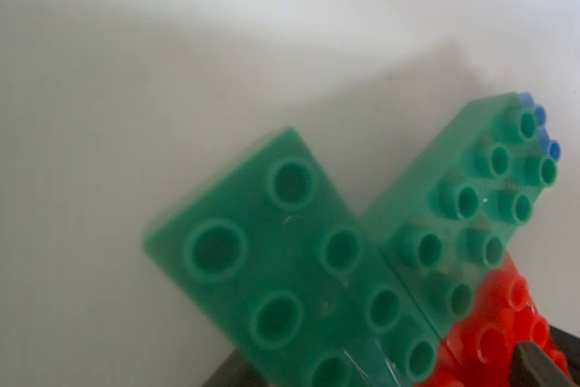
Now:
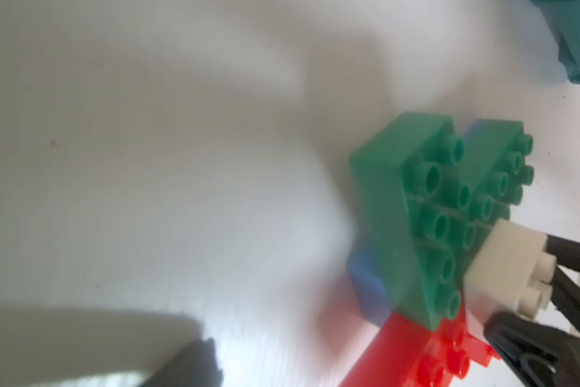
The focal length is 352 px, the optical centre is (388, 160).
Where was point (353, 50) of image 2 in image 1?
[185, 45]
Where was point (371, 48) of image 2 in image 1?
[222, 35]
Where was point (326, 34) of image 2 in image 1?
[121, 33]
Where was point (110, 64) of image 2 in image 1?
out of view
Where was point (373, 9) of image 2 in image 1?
out of view
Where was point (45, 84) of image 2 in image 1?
out of view
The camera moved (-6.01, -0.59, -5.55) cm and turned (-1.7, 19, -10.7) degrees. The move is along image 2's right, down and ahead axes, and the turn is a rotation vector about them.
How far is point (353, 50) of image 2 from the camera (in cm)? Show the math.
In image 1: (185, 45)
Lens distortion: small, but non-square pixels can throw off triangulation
Depth ≈ 12.4 cm
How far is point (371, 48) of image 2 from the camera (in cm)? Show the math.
In image 1: (222, 35)
Lens distortion: small, but non-square pixels can throw off triangulation
Depth ≈ 13.1 cm
